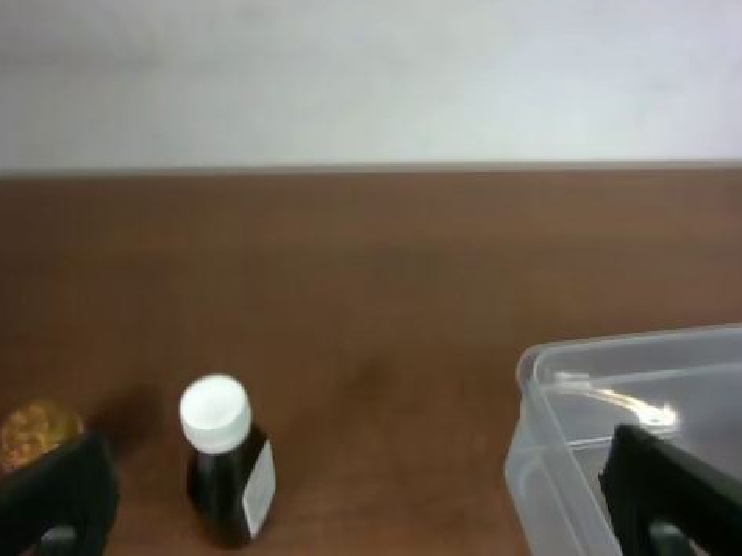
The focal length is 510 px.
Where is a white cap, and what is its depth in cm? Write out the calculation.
Pixel: (216, 414)
Opposite edges: (215, 375), (215, 453)
Size in pixels = 453 - 375 = 78 px
True size ≈ 3.4 cm
Distance from the camera = focal length × true size / size in pixels = 510 × 3.4 / 78 = 22.2 cm
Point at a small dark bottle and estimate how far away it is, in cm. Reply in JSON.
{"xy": [230, 469], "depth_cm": 23.4}
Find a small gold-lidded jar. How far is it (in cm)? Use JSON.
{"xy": [42, 424], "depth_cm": 27.7}
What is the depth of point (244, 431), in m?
0.228
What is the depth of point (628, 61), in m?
0.551
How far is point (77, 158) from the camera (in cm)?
56.7
